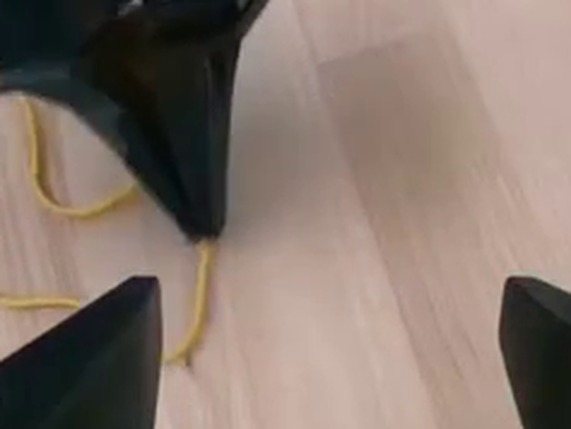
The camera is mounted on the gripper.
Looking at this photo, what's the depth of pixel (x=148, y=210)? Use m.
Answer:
0.26
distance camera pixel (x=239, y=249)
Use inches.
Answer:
10
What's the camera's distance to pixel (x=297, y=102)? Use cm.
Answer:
26
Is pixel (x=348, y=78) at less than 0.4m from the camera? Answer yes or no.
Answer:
yes
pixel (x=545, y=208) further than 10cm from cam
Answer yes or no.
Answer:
yes
